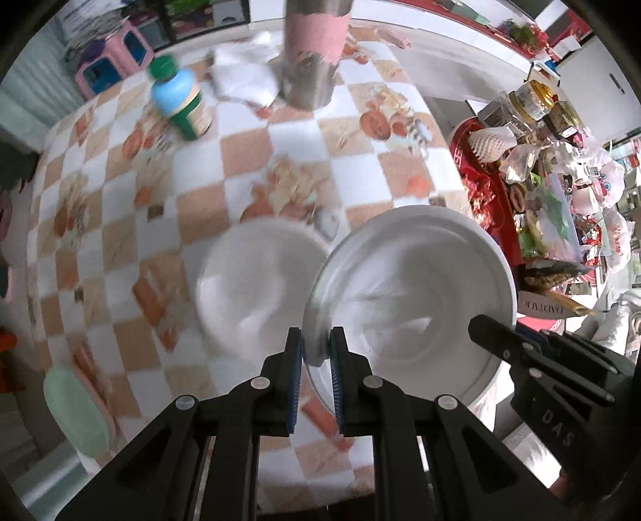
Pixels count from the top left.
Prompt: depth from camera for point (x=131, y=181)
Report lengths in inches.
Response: From the viewpoint of this photo, point (x=131, y=181) is 9.7 in away.

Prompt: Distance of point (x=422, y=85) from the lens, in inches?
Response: Point (x=422, y=85) sits 37.2 in from the camera.

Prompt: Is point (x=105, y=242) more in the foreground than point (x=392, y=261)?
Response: No.

